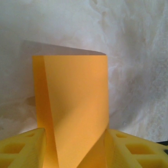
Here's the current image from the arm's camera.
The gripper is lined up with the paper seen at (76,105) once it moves 0.1 cm to the right and 0.8 cm up.
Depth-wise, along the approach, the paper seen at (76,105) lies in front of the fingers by 2.4 cm.
